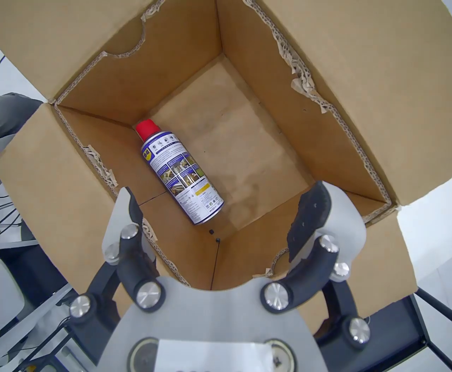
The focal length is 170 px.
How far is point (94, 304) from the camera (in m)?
0.064
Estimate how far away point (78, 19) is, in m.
0.150
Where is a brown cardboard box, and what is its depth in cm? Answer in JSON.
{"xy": [317, 88], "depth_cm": 15.1}
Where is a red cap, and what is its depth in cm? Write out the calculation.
Position in the image: (148, 129)
Edge pixels: (138, 134), (155, 123)
Size in the image = √((155 − 138)² + (134 − 123)²) = 20 px
Physical size ≈ 3.2 cm
Depth = focal length × physical size / size in the image = 170 × 3.2 / 20 = 27.2 cm
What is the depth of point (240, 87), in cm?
29.8
